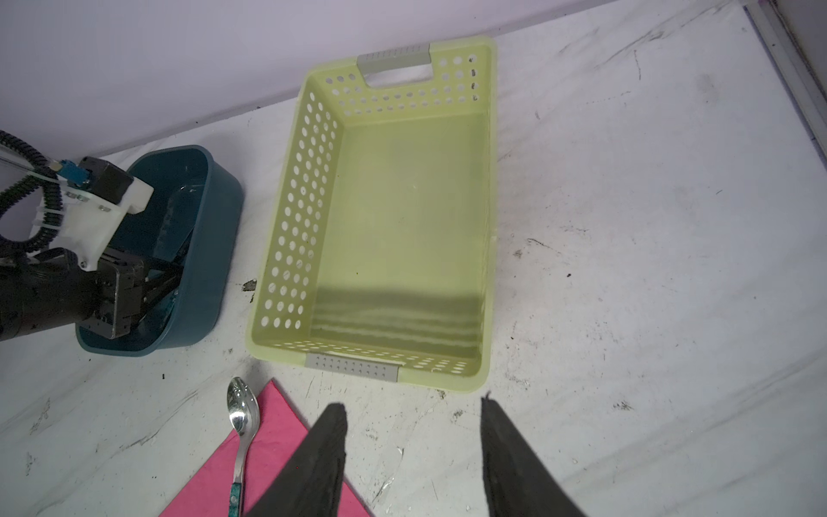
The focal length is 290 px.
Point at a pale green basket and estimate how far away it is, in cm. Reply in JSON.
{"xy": [374, 291], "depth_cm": 32.3}
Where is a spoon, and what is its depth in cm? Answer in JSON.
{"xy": [242, 404], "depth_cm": 31.2}
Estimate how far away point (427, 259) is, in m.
0.316
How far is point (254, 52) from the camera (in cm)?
41.7
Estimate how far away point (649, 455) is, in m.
0.228
